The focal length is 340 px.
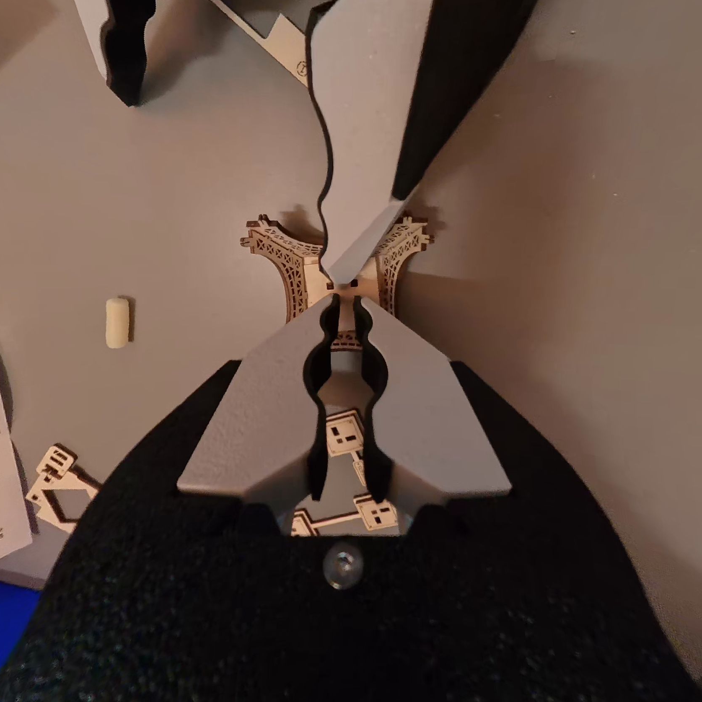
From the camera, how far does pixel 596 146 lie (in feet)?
0.430

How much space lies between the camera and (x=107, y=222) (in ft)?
0.515

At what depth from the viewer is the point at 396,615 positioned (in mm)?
47

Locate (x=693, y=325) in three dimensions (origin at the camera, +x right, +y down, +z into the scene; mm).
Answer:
(157, -12, 157)

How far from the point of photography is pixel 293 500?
0.244 feet

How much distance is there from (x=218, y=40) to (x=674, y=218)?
0.198 metres

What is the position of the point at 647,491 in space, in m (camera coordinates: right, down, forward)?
(0.165, 0.078, 0.196)

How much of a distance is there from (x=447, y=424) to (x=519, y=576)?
0.032 metres

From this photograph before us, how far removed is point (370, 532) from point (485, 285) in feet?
0.560

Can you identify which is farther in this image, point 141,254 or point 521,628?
point 141,254

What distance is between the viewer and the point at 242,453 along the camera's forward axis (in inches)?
2.82

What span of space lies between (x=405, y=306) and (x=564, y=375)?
3.44 inches

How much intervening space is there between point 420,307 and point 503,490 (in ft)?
0.354

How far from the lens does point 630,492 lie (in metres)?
0.197

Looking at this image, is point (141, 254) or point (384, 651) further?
point (141, 254)

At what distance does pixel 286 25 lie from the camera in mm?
120

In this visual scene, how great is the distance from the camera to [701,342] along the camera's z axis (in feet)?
0.524

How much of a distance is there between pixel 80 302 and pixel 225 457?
16.3 cm

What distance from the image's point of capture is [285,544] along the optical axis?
54 millimetres

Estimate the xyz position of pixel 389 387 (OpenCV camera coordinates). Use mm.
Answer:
(10, 9, 89)

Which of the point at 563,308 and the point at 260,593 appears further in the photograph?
the point at 563,308
